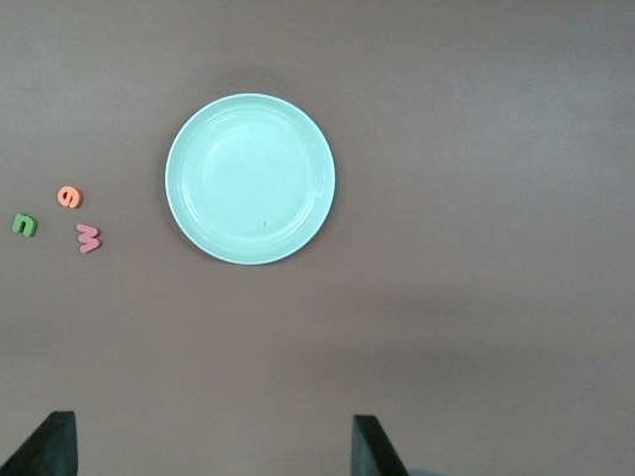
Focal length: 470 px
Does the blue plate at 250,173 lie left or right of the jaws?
right
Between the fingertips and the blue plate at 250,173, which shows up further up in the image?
the blue plate at 250,173
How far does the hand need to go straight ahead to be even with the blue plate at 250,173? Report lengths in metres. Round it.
about 0.42 m
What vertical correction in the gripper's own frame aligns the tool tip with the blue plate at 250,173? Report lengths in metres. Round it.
up by 0.11 m
